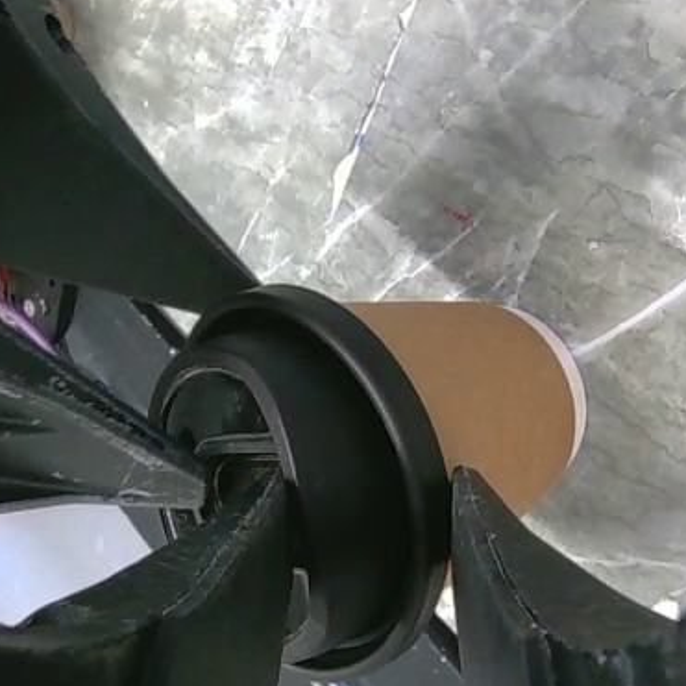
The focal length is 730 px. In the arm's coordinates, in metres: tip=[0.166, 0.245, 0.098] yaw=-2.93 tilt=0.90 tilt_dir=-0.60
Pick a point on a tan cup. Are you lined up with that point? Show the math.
Tan cup: pixel (498, 379)
Where the gripper would land, going straight down: (558, 404)
Gap right in the picture ≈ 0.002 m
Gap up in the picture ≈ 0.015 m
Picture right, in the arm's axes = (cos(yaw), sin(yaw)) = (cos(-2.93), sin(-2.93)) = (-0.978, -0.210)
Picture up, in the arm's axes = (-sin(yaw), cos(yaw)) = (0.210, -0.978)
Move = gap right × picture right + gap up × picture up = 0.002 × (-0.978, -0.210) + 0.015 × (0.210, -0.978) = (0.001, -0.015) m
Target = tip + move = (0.166, 0.245) + (0.001, -0.015) = (0.167, 0.230) m
Distance to move = √(0.001² + (-0.015)²) = 0.015 m
Lined up (within 0.02 m)? 0.015 < 0.02, so yes
